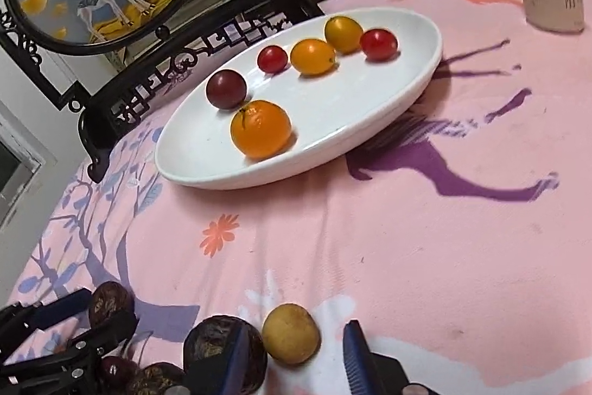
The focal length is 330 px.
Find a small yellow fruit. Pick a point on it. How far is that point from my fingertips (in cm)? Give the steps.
Where the fingertips would meet: at (299, 338), depth ≈ 12.9 cm
Small yellow fruit: at (290, 333), depth ≈ 13.3 cm
Ahead = object depth − fingertip depth = 13.3 − 12.9 = 0.4 cm
Right of the fingertips ≈ -0.4 cm
Down from the fingertips ≈ -0.1 cm
Distance = √(ahead² + right² + down²) = √(0.4² + (-0.4)² + (-0.1)²) = 0.6 cm
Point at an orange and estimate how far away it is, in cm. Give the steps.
Position in the image: (260, 125)
Edges: (240, 150), (281, 108)
Span in the image = √((281 − 240)² + (150 − 108)²) = 59 px
Real span ≈ 3.9 cm
Depth = focal length × real span / span in the image = 330 × 3.9 / 59 = 21.8 cm
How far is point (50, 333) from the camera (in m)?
0.261
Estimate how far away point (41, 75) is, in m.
0.343
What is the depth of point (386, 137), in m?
0.198
